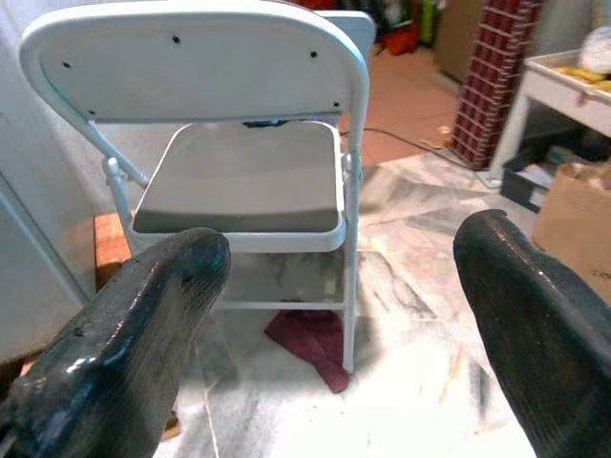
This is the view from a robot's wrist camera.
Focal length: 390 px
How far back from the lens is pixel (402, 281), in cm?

About 104.2 cm

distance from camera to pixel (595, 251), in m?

About 0.833 m

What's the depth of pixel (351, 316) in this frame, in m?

About 0.786 m

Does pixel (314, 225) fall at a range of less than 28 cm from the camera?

Nope

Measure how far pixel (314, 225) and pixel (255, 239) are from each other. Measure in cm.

About 10.4 cm

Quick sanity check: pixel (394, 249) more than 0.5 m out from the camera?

Yep

